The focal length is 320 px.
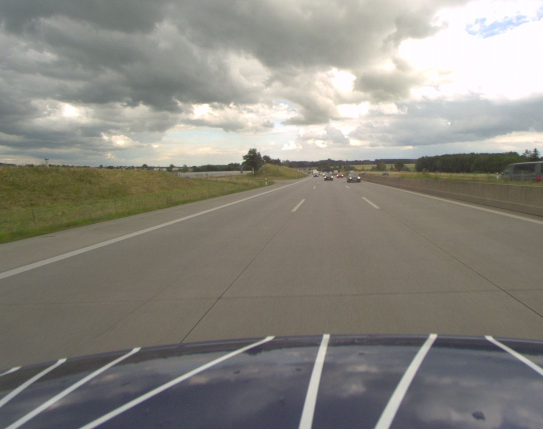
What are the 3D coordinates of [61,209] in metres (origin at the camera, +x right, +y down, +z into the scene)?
(-17.54, -0.70, 31.24)

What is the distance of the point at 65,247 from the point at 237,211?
690 cm

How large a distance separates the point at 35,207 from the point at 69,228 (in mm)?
25944

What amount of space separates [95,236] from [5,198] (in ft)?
93.9

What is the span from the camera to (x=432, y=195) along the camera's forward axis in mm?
18206

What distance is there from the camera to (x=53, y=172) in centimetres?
4368

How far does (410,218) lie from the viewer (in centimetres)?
1006

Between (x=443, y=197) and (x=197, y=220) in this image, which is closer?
(x=197, y=220)

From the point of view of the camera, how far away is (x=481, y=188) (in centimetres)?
1212

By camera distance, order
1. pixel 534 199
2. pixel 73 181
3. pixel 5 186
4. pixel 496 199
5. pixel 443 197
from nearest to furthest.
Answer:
pixel 534 199, pixel 496 199, pixel 443 197, pixel 5 186, pixel 73 181

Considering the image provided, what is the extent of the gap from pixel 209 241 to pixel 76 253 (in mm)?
2849

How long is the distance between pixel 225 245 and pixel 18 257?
14.8ft

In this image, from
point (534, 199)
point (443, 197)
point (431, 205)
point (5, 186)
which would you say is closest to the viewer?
point (534, 199)

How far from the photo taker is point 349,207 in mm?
14440

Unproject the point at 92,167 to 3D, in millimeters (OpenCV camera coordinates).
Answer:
(-25752, -7358, 52087)

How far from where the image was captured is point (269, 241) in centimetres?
816

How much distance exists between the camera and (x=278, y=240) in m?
8.08

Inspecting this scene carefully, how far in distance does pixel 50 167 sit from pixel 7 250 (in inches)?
1735

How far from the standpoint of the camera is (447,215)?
10379 millimetres

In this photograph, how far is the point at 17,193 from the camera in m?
33.9

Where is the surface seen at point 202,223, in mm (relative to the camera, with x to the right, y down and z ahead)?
(-2280, 263, 12014)

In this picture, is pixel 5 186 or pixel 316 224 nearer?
pixel 316 224
